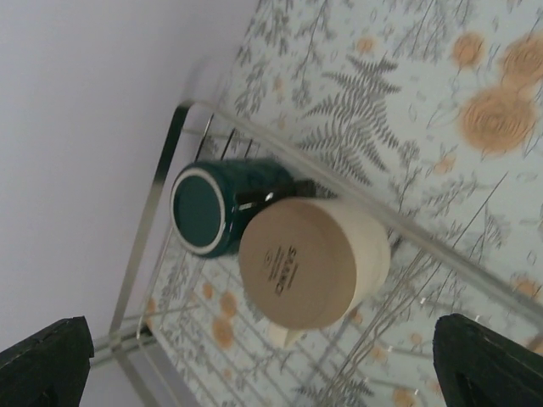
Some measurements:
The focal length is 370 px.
the point at 346,388 distance to camera: 0.353 meters.
estimated depth of the point at 2,139: 0.292 meters.
the point at 411,171 z distance from camera: 0.302 meters.
the point at 411,171 ↔ the point at 107,152 distance: 0.292 meters.
the point at 152,269 depth from viewpoint: 0.536 meters.
depth reading for the point at 246,387: 0.437 meters.
